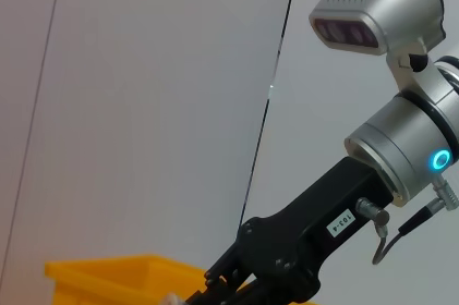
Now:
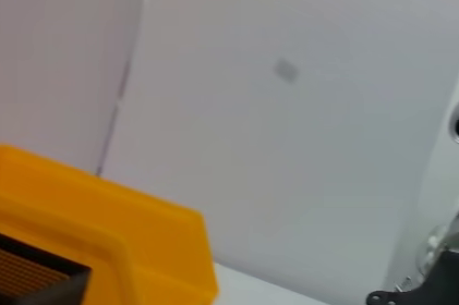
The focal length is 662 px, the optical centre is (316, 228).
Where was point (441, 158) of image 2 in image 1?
out of view
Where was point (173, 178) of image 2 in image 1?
hidden
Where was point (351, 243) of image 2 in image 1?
out of view
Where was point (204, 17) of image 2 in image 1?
[319, 127]
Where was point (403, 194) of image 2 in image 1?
out of view
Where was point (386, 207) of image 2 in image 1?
out of view
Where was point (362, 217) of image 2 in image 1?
out of view
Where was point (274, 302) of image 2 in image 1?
out of view
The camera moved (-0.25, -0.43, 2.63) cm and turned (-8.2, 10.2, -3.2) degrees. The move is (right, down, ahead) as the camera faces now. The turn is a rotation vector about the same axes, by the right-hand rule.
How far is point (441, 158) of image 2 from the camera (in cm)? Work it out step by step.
In image 1: out of view, so can't triangulate
Estimated depth ≈ 263.8 cm
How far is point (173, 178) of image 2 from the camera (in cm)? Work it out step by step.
In image 1: hidden, so can't triangulate
Estimated depth ≈ 86.4 cm
